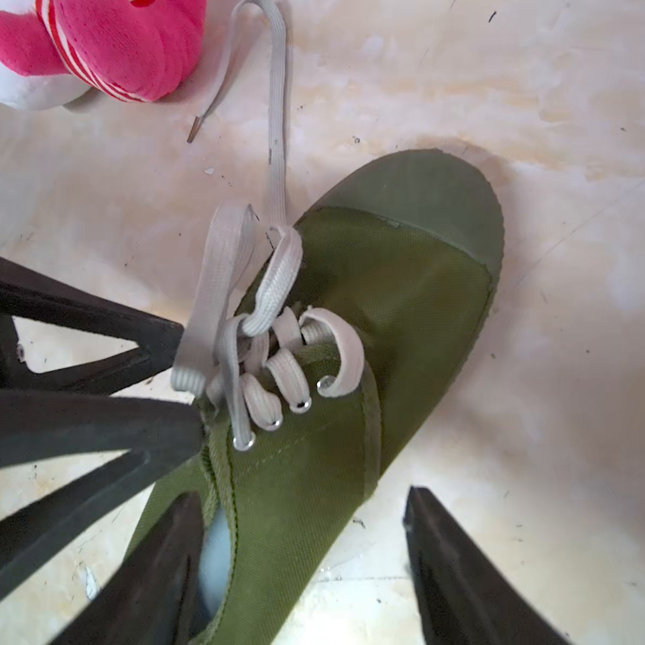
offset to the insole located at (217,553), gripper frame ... Left: 0.03 m, then down: 0.05 m, then forward: 0.02 m.
